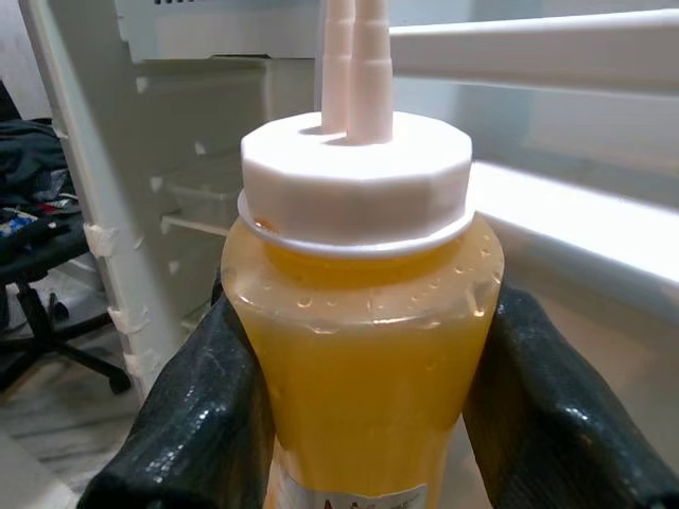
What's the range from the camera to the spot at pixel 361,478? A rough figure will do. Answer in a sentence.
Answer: It's about 7 cm away.
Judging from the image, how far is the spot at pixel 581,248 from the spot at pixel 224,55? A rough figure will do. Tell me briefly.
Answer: Close to 44 cm.
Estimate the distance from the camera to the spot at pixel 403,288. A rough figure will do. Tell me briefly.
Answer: 6 cm from the camera.
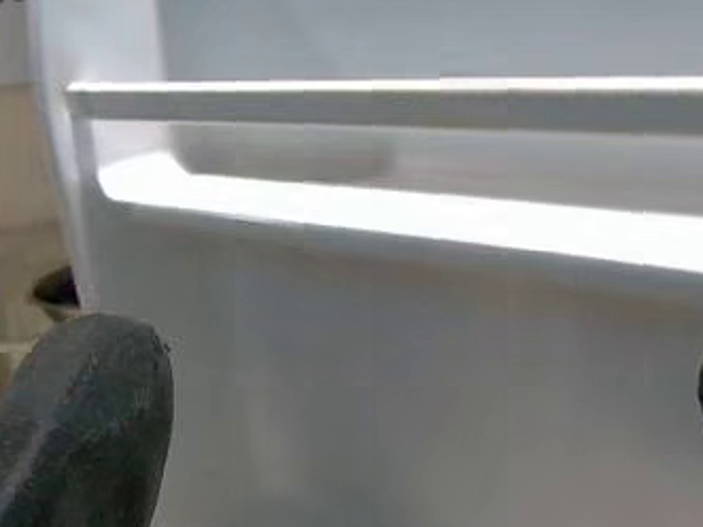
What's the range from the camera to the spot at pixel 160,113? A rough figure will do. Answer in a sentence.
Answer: It's about 37 cm away.
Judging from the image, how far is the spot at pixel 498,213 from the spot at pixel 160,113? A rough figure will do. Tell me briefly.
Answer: Close to 16 cm.
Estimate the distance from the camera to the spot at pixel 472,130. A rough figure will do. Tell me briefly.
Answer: 27 cm from the camera.
